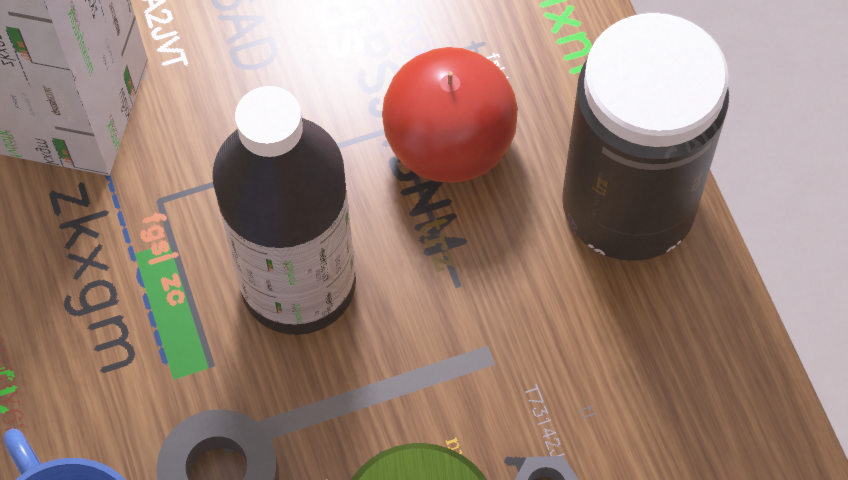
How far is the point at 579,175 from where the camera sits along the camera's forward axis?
91.9cm

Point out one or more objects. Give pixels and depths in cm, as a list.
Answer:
- jar [644, 135]: 84.6 cm

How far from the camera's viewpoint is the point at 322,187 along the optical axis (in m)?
0.837

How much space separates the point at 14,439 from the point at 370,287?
0.709 ft

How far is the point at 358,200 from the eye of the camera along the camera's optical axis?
992mm

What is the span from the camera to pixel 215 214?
989mm

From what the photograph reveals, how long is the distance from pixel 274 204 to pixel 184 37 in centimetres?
24.5

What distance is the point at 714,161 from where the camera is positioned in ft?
6.769

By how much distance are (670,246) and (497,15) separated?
0.183 m

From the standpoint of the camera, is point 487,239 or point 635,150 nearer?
point 635,150

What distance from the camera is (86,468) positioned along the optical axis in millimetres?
843

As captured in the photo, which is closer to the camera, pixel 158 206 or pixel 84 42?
pixel 84 42

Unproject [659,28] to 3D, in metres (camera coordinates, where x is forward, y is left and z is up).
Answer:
(0.868, -0.117, 0.105)

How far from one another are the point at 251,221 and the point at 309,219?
0.091 ft

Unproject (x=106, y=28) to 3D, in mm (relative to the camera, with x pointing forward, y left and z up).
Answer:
(940, 170, 114)

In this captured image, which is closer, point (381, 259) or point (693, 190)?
point (693, 190)

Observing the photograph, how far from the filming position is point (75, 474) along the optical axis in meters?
0.853

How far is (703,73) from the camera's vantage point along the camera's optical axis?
0.857 m
